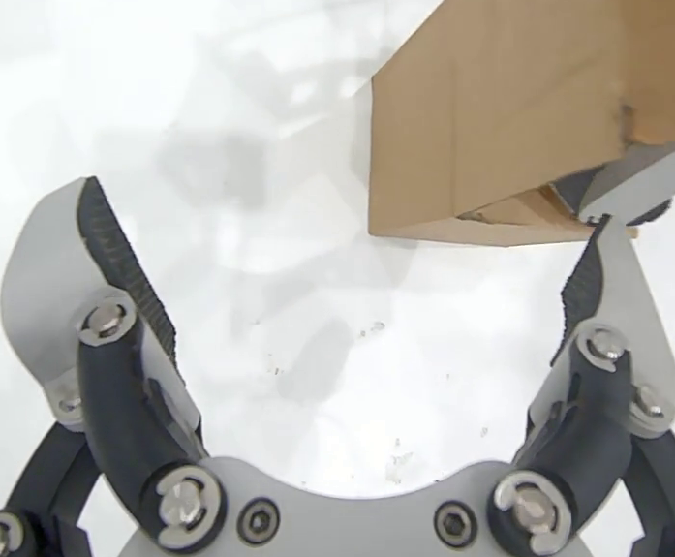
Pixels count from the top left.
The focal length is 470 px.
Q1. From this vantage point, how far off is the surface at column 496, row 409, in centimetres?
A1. 24.3 cm

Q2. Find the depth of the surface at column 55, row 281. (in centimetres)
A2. 8.0 cm

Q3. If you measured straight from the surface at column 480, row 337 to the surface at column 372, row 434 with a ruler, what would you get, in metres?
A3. 0.071 m

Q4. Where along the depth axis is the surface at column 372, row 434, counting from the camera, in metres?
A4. 0.225 m

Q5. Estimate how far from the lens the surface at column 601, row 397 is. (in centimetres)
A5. 7.8 cm

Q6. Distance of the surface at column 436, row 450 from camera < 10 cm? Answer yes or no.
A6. no

